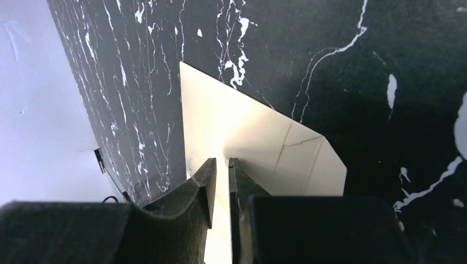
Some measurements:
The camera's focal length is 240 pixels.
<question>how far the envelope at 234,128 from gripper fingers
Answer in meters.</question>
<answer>I estimate 0.023 m.</answer>
